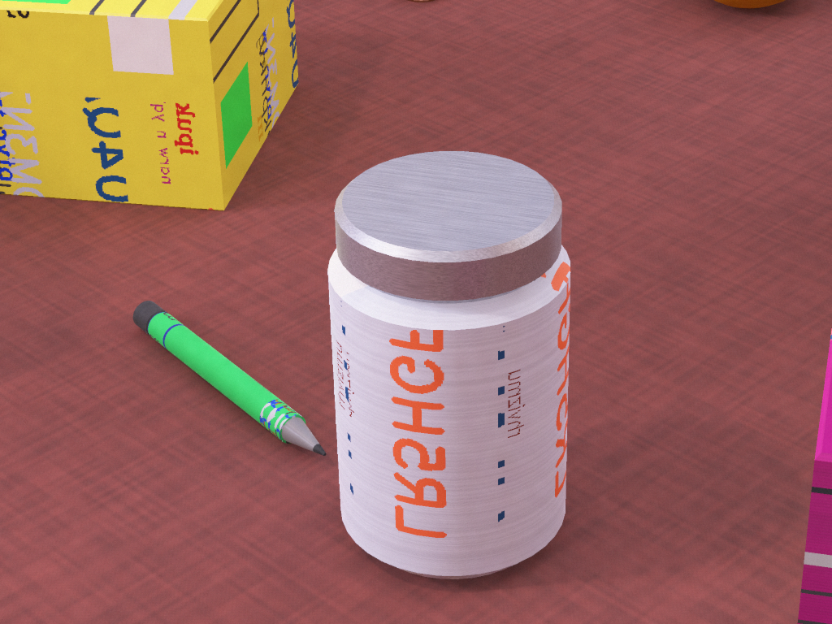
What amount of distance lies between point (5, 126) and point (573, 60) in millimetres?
248

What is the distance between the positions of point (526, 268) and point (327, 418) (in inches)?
5.32

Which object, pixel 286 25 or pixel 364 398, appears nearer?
pixel 364 398

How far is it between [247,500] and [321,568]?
39mm

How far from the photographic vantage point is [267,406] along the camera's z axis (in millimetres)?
588

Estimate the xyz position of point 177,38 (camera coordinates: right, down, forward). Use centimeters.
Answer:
(-8.4, -9.6, 68.0)

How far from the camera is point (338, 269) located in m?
0.502

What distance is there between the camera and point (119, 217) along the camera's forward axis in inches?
28.04

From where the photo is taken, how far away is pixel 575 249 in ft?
2.243

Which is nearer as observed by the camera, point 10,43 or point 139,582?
point 139,582

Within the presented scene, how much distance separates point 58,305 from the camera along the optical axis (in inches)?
25.96

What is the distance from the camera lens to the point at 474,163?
0.514m

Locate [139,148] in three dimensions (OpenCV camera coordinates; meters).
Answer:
(-0.101, -0.060, 0.706)

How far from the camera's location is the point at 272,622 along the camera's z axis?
20.31 inches

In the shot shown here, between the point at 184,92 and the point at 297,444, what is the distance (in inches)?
6.67

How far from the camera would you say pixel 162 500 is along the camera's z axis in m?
0.564

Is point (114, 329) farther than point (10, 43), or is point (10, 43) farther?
point (10, 43)

